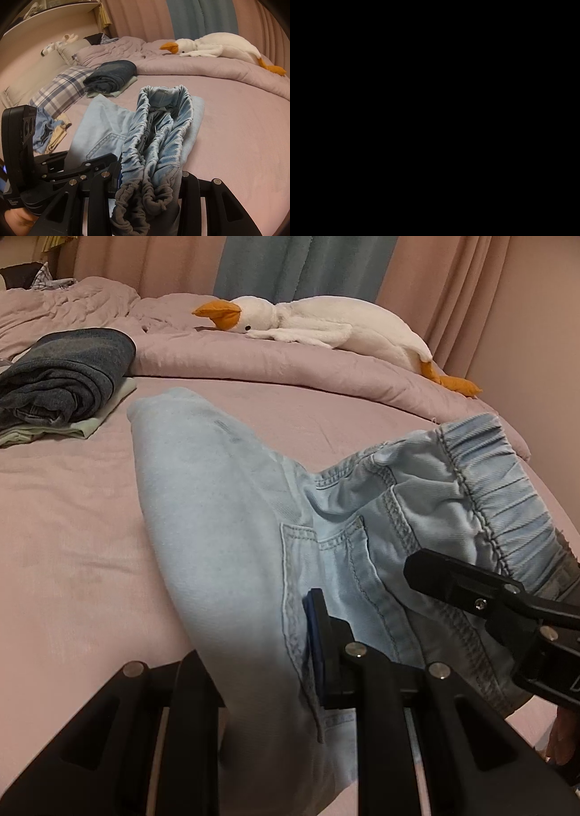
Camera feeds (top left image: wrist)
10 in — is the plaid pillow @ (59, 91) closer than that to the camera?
no
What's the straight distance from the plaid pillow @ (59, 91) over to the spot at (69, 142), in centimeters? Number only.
31.3
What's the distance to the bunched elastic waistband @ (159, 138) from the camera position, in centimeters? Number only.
9.8
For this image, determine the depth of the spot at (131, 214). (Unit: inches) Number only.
2.5
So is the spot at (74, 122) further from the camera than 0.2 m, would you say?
yes
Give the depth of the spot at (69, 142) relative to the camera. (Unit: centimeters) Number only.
28.4
